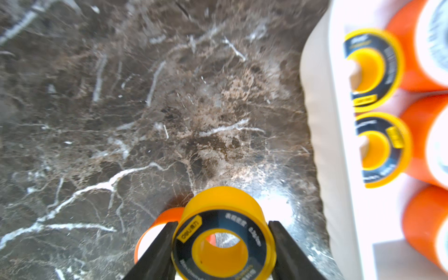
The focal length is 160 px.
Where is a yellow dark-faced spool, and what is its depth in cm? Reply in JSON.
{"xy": [223, 210], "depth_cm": 7.5}
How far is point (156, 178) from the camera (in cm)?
15.7
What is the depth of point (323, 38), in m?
0.077
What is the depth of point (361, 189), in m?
0.079
